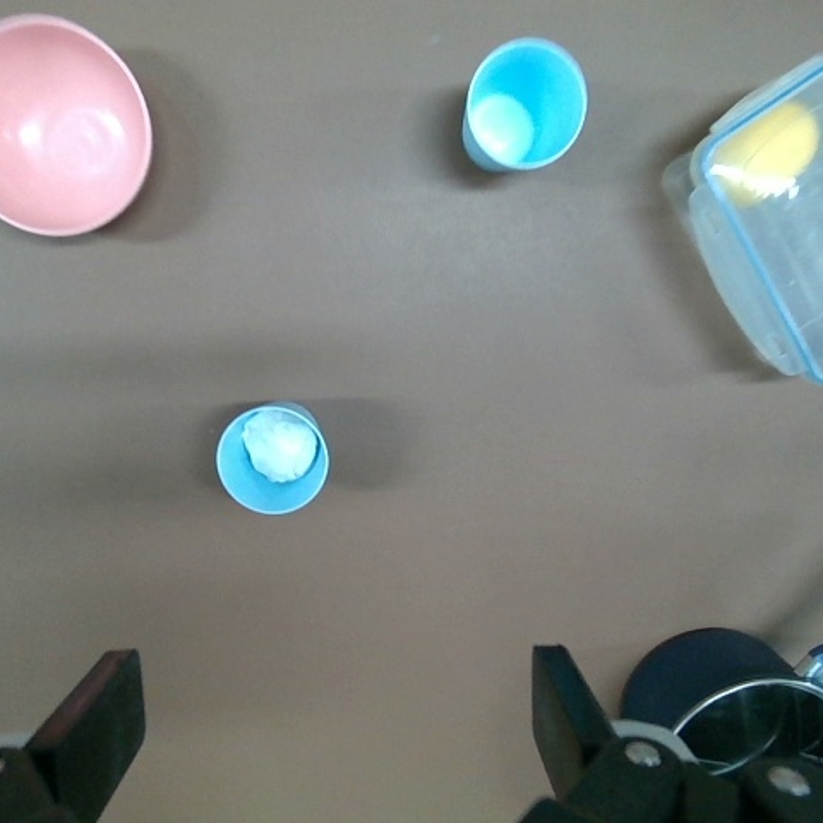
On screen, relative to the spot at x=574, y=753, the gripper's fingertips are higher.
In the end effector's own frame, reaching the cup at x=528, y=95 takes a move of 120mm to the right, 253mm up and 344mm forward.
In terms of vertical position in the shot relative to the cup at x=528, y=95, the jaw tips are further down.
